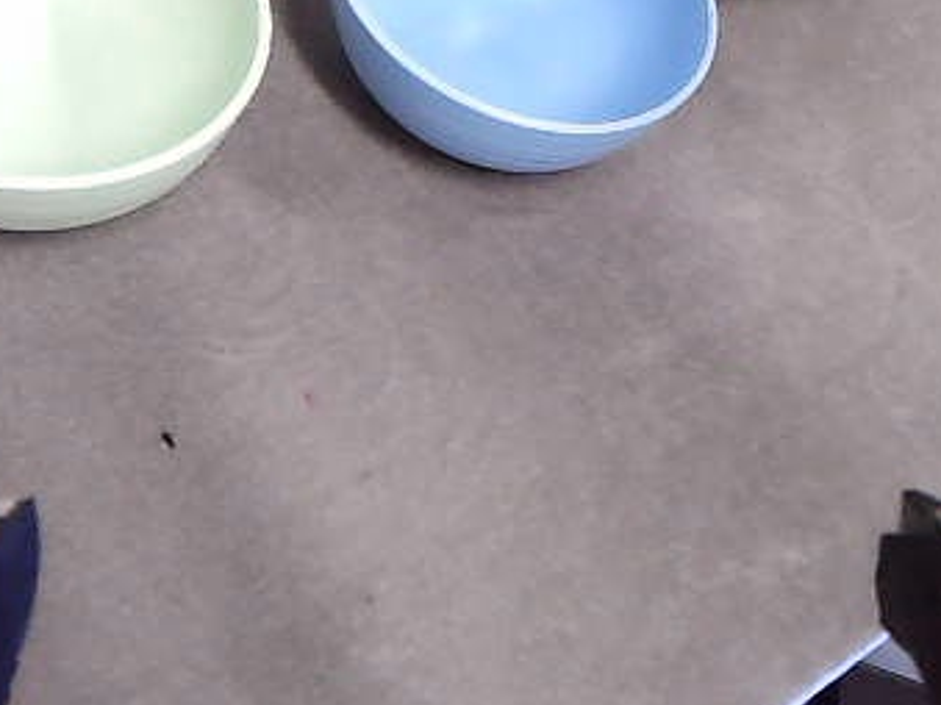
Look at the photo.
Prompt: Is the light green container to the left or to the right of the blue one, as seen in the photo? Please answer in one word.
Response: Left

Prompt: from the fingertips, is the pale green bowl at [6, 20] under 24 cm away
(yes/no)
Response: no

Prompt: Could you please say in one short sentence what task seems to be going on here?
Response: An open gripper is held over a mostly bare surface near some bowls, perhaps before or after moving something.

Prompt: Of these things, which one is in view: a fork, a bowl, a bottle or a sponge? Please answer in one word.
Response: Bowl

